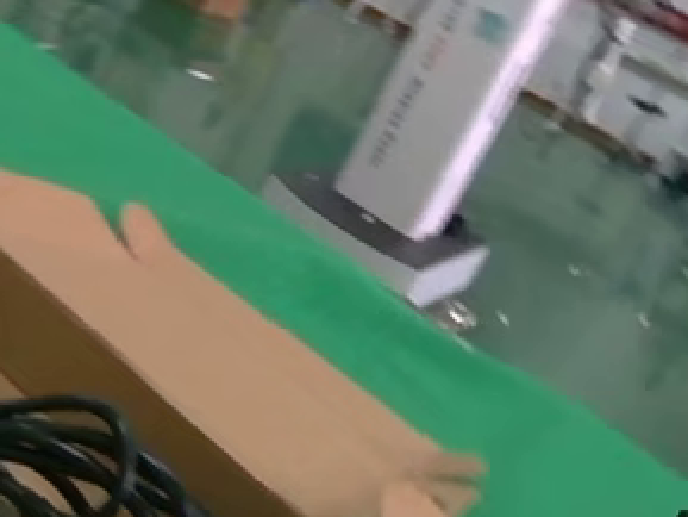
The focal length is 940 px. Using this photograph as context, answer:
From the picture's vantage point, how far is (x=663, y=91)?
20.019ft

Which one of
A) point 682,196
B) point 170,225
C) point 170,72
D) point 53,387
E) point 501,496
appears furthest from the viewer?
point 682,196

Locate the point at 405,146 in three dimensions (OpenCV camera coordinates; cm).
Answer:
(16.3, -30.5, 251.7)

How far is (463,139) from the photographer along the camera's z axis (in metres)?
2.46

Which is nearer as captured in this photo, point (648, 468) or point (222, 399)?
point (222, 399)

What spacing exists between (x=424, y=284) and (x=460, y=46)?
62.7 cm

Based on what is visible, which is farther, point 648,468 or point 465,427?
point 648,468

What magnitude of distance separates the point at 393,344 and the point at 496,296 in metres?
2.62

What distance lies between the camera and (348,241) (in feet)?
7.74

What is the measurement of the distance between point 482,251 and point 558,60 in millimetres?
3096

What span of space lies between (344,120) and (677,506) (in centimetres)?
375.5

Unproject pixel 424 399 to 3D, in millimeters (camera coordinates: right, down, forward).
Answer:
(54, 95, 664)

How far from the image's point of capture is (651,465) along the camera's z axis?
734mm

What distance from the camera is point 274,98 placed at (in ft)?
13.68

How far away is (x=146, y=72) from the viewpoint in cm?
366.6

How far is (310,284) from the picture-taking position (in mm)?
740

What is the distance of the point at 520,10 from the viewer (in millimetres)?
2358

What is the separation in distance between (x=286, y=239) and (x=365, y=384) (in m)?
0.19

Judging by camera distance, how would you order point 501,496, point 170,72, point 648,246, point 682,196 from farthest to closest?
point 682,196
point 648,246
point 170,72
point 501,496

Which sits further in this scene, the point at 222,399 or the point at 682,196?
the point at 682,196

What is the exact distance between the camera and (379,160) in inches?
100.36

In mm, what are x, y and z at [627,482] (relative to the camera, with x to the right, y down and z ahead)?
(197, 155, 693)

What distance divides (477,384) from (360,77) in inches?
185.40
